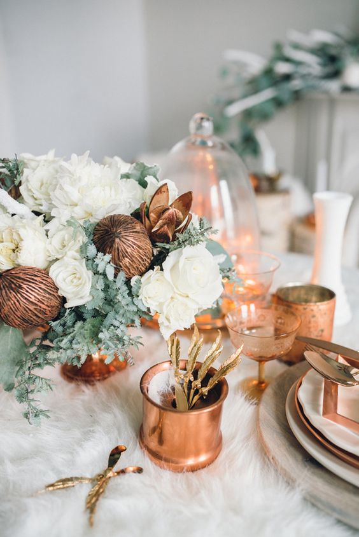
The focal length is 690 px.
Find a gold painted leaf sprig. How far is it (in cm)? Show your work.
Position in the image: (96, 480)
Opposite edges: (39, 492), (139, 467)
Span in pixels = √((139 − 39)² + (492 − 467)²) = 103 px
True span ≈ 9.7 cm
Distance from the camera = focal length × true span ÷ span in pixels = 690 × 9.7 ÷ 103 = 65.0 cm
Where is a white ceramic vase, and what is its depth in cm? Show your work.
Position in the image: (331, 246)
Opposite edges: (327, 190), (337, 325)
Span in pixels = √((337 − 327)² + (325 − 190)²) = 135 px
True span ≈ 18.4 cm
Distance from the camera = focal length × true span ÷ span in pixels = 690 × 18.4 ÷ 135 = 94.0 cm
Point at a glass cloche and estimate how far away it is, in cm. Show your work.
Position in the image: (216, 184)
Opposite edges: (190, 121), (251, 249)
Span in pixels = √((251 − 190)² + (249 − 121)²) = 142 px
True span ≈ 20.7 cm
Distance from the camera = focal length × true span ÷ span in pixels = 690 × 20.7 ÷ 142 = 100.6 cm
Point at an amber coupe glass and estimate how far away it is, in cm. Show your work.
Position in the image: (261, 338)
Opposite edges: (252, 398), (268, 306)
Span in pixels = √((268 − 252)² + (398 − 306)²) = 93 px
True span ≈ 10.7 cm
Distance from the camera = focal length × true span ÷ span in pixels = 690 × 10.7 ÷ 93 = 79.4 cm
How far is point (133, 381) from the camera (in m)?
0.790
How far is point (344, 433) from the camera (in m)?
0.642
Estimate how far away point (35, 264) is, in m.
0.680
